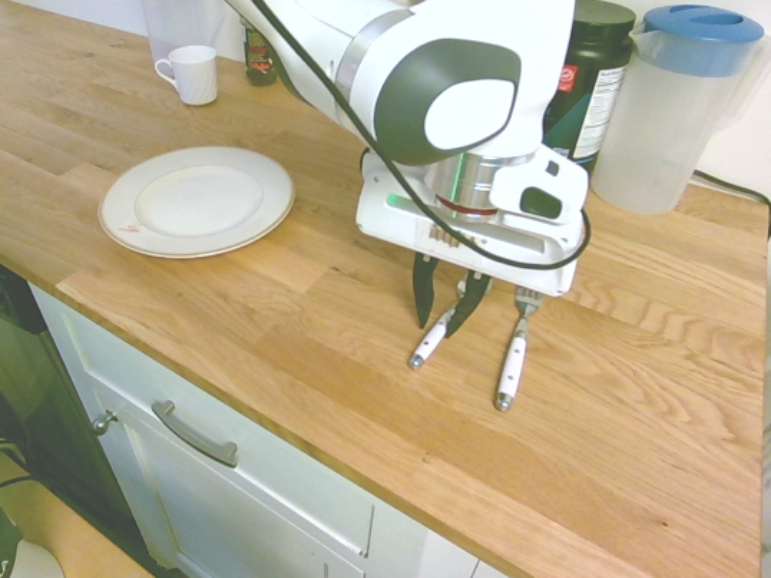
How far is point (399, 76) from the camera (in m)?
0.328
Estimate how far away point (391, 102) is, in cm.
33.3
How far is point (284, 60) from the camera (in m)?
0.417
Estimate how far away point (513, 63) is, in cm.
35.1
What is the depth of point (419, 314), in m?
0.568
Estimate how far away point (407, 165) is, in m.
0.371
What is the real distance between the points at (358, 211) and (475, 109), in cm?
19.9
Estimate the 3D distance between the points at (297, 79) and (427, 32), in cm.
11.6
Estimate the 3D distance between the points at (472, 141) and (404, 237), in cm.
16.9
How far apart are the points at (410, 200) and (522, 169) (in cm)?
10.5
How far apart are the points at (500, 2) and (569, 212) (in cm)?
16.2
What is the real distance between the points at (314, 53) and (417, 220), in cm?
18.4
